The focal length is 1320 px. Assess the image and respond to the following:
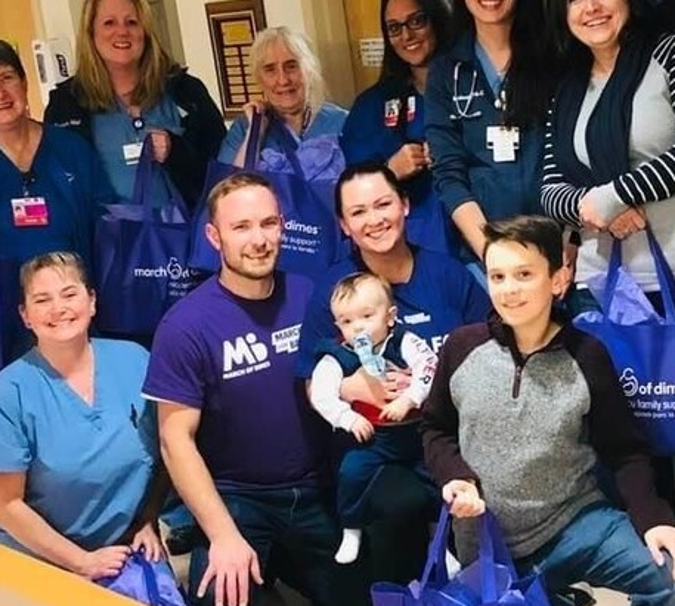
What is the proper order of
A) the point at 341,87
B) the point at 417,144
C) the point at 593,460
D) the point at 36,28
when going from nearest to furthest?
the point at 593,460, the point at 417,144, the point at 341,87, the point at 36,28

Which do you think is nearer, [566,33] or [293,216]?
[566,33]

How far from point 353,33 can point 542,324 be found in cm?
168

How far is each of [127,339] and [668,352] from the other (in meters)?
1.52

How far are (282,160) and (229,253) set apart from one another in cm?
60

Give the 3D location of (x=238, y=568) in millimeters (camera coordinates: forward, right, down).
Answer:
(2590, -191, 515)

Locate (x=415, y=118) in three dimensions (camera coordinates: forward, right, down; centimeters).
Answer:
(310, 18, -43)

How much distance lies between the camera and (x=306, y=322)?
8.99 feet

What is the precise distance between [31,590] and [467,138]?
60.7 inches

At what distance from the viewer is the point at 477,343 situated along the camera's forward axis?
2430 mm

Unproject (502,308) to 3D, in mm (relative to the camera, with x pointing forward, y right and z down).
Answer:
(2341, 295, 9)

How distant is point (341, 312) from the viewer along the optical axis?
2.63 m

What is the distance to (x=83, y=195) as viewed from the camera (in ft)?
10.7

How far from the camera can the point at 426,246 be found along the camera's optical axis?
304 centimetres

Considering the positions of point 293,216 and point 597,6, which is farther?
point 293,216

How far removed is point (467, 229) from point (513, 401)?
54 centimetres

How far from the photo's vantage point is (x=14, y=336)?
10.6 feet

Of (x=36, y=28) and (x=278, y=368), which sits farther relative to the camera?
(x=36, y=28)

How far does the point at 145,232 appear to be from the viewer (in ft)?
10.6

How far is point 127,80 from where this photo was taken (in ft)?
11.1

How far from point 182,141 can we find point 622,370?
4.66ft

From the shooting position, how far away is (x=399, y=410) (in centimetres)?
262

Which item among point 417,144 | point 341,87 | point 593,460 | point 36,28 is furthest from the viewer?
point 36,28
